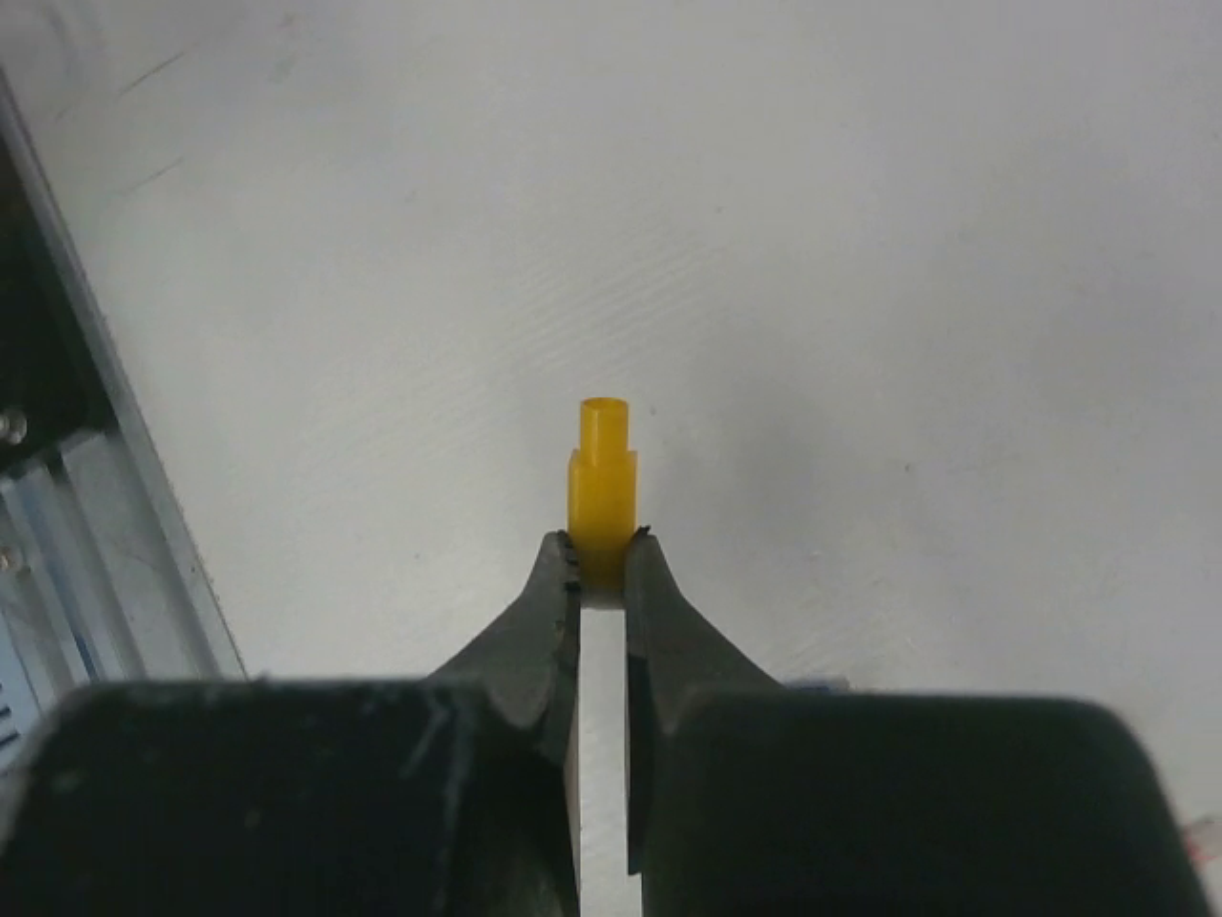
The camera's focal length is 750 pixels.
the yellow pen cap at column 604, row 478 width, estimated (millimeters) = 13
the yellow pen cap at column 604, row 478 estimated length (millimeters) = 36
